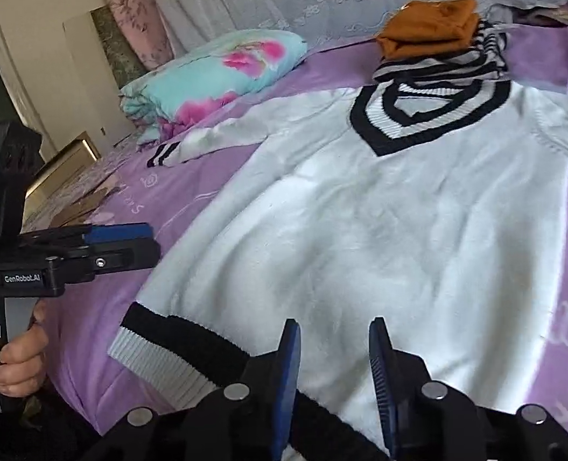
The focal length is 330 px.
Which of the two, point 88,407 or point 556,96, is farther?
point 556,96

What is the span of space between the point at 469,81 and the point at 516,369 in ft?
1.44

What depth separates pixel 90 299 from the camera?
1.072 ft

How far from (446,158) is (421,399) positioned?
9.67 inches

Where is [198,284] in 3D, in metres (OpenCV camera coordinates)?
(-0.067, 0.041, 0.249)

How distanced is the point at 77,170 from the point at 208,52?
46.20 inches

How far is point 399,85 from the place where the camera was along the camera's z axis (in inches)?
16.87

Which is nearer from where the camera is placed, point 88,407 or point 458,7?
point 88,407

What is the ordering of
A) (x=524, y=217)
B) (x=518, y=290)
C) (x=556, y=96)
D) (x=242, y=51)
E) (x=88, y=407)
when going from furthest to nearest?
(x=242, y=51) > (x=556, y=96) > (x=88, y=407) > (x=524, y=217) > (x=518, y=290)

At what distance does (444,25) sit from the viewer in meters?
0.39

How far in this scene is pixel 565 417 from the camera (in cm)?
8.9

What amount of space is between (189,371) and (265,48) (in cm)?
75.7

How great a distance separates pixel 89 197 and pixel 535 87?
0.84 m

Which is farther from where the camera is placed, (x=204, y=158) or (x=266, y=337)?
(x=204, y=158)

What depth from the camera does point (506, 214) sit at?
18.5cm

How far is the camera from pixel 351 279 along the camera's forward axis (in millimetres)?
195

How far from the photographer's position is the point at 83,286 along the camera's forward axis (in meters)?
0.35

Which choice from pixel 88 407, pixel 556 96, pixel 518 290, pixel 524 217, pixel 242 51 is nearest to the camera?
pixel 518 290

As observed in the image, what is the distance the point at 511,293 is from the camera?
0.14 metres

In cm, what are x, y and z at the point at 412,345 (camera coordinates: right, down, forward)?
(6.2, 5.6, 14.6)

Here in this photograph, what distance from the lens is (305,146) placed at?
384 mm

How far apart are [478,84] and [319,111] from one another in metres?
0.23

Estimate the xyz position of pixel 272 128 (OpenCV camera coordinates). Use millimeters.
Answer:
(-19, -142, 450)
